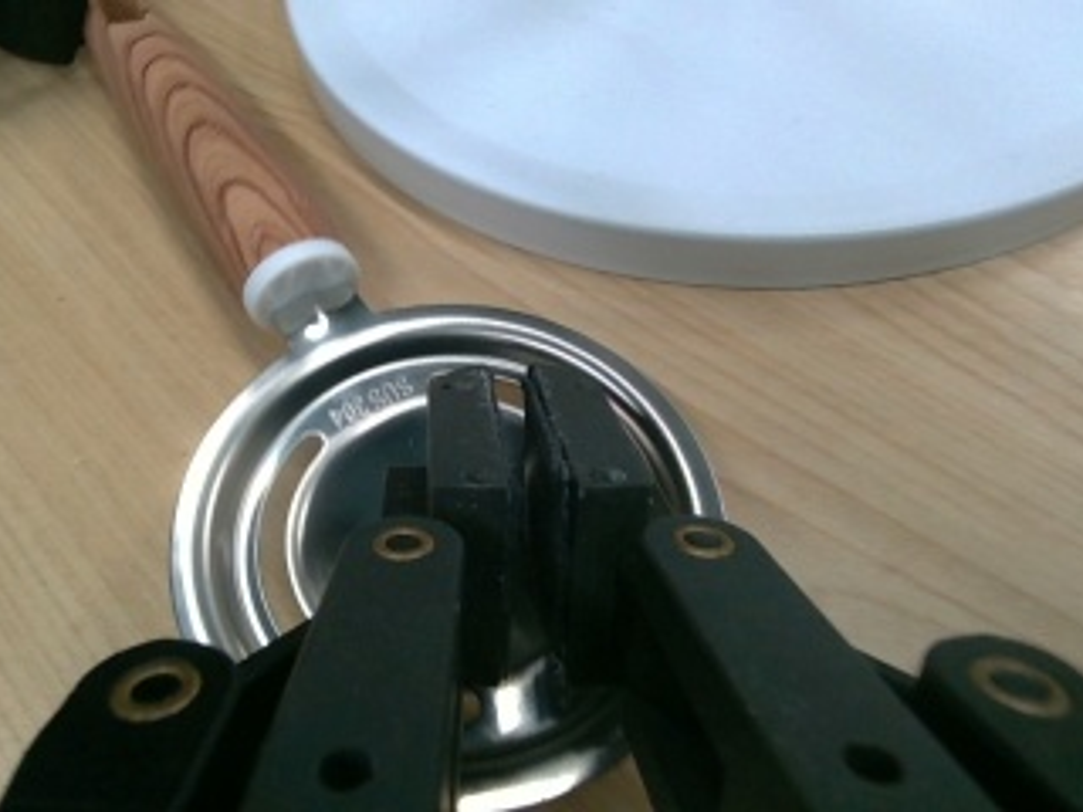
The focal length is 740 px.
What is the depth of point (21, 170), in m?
0.166
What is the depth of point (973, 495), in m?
0.104
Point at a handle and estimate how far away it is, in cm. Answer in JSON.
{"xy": [289, 268], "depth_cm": 11.6}
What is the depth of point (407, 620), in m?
0.061
